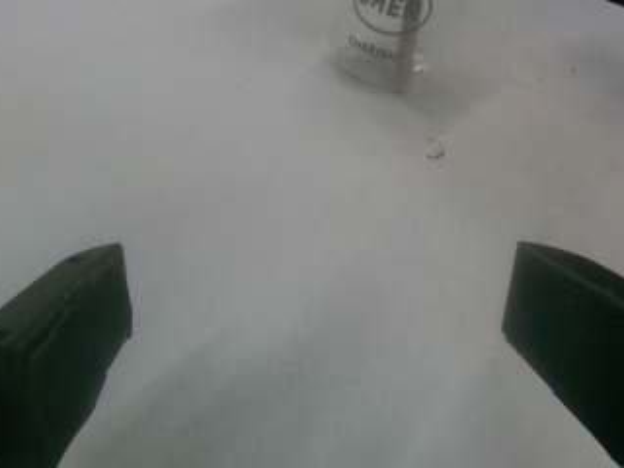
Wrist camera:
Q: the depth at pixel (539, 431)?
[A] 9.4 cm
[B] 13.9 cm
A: [B] 13.9 cm
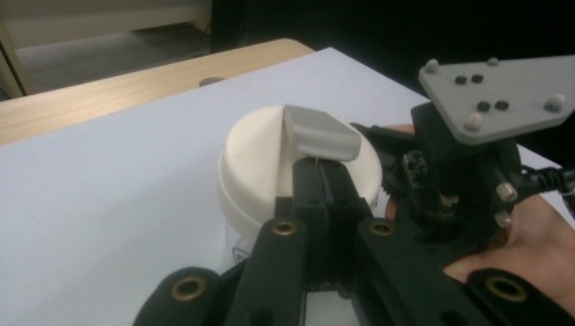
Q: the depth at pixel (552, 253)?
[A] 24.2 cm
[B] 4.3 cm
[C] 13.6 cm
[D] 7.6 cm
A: [C] 13.6 cm
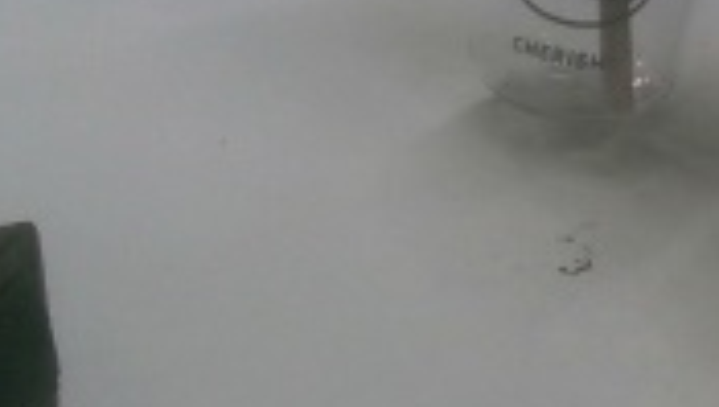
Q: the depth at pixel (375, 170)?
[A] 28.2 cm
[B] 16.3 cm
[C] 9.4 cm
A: [A] 28.2 cm
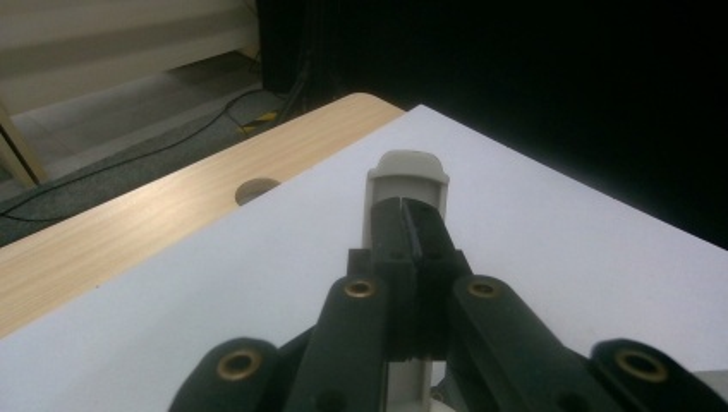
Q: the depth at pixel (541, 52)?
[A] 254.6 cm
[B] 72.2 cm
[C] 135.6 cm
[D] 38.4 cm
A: [B] 72.2 cm
